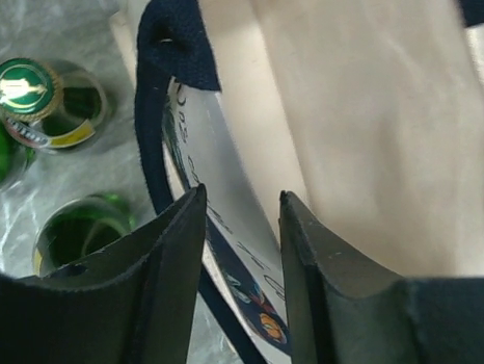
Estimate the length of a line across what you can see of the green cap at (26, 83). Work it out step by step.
Actual size ≈ 2.7 cm
Opposite edges: (26, 58), (26, 120)
Size in the image = 120 - 58 = 62 px
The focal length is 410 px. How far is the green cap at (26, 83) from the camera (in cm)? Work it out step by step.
Depth = focal length · actual size / size in the image = 410 · 2.7 / 62 = 17.9 cm
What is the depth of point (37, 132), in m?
0.23
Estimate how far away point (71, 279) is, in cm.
6.8
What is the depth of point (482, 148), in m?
0.23
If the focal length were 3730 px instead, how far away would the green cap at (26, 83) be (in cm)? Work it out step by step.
Depth = focal length · actual size / size in the image = 3730 · 2.7 / 62 = 162.4 cm
